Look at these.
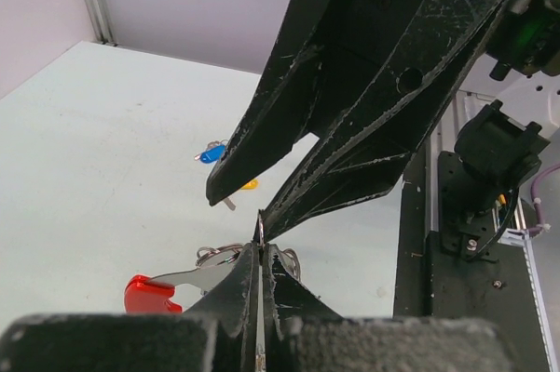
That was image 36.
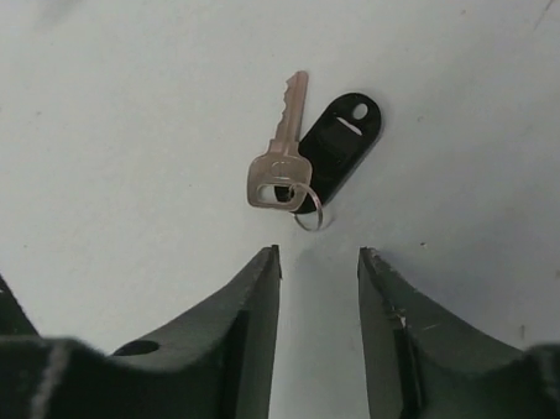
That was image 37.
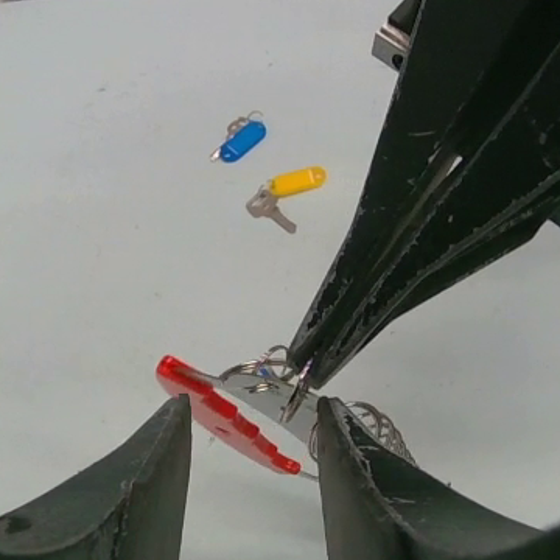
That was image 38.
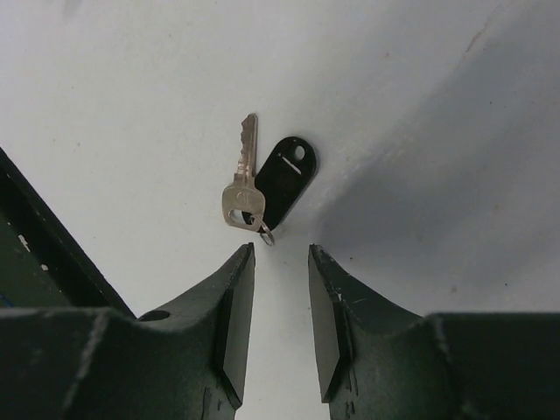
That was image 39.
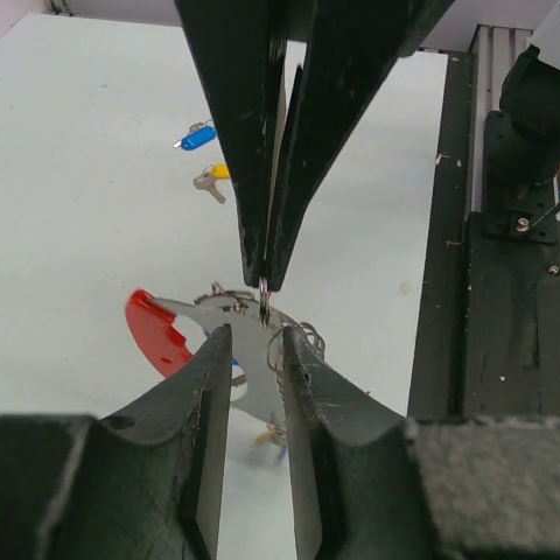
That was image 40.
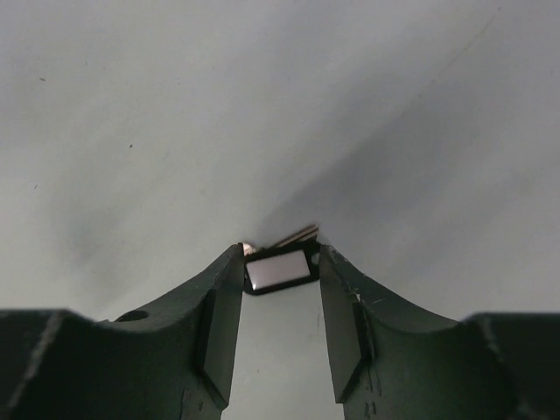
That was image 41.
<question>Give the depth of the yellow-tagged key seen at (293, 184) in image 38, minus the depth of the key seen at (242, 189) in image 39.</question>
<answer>341 millimetres.</answer>
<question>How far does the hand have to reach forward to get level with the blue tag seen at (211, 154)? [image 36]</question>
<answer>~344 millimetres.</answer>
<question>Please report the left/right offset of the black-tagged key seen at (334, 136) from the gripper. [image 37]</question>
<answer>Right 6 millimetres.</answer>
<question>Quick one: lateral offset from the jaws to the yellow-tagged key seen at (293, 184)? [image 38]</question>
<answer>Right 31 millimetres.</answer>
